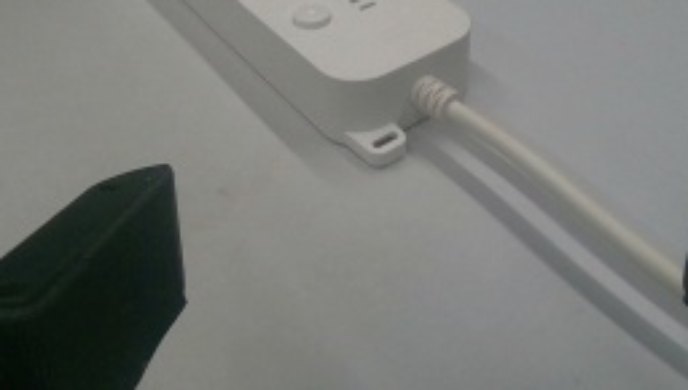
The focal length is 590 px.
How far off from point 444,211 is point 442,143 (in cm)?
3.3

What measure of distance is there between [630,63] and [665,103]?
0.091 feet

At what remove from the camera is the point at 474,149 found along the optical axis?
0.709 ft

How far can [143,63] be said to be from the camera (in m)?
0.256

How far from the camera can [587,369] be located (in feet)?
0.523

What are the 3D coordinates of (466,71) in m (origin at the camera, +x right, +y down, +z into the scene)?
(0.048, -0.049, 0.225)

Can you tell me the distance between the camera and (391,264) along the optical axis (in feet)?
0.603

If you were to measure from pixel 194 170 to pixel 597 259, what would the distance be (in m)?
0.140

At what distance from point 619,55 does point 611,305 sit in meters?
0.134

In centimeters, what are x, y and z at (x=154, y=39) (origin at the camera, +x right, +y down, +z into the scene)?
(-8.7, -7.2, 26.9)

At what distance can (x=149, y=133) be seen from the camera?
226 mm

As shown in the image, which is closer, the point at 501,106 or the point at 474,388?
the point at 474,388

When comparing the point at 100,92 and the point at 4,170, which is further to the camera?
the point at 100,92

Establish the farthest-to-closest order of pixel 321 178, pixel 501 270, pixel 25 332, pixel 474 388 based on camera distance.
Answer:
1. pixel 321 178
2. pixel 501 270
3. pixel 474 388
4. pixel 25 332

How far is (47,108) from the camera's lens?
23.7cm

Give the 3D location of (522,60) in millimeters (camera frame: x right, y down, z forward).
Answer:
(80, -60, 253)

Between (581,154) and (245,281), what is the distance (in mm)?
129

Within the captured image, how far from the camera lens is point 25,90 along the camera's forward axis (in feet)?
0.805

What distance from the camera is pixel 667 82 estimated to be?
0.242 m

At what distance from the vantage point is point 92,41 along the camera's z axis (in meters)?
0.269

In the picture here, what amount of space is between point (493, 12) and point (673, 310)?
167mm

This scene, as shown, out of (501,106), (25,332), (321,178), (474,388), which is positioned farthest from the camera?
(501,106)

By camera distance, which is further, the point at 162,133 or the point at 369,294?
the point at 162,133
